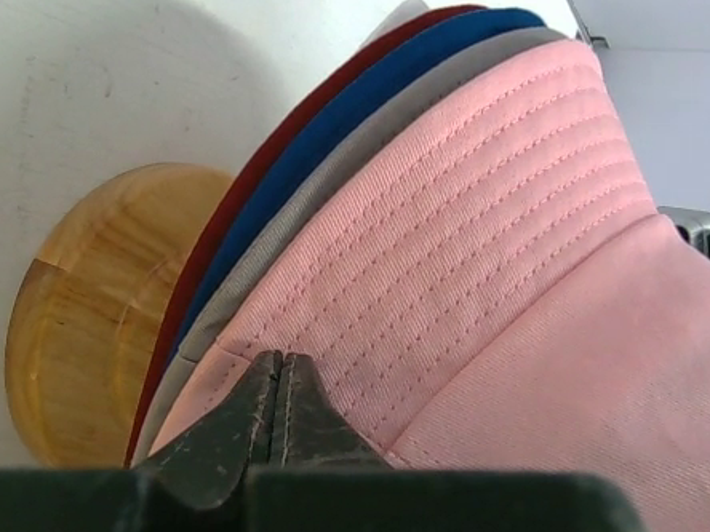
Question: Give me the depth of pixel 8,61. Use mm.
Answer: Depth: 203 mm.

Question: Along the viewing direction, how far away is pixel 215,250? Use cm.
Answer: It's roughly 14.7 cm from the lens.

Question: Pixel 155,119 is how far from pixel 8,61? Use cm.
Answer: Somewhere around 6.5 cm.

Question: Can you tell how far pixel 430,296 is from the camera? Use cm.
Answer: That's 14.4 cm.

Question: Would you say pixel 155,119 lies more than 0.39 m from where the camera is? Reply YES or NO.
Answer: NO.

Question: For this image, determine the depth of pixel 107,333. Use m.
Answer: Somewhere near 0.232 m.

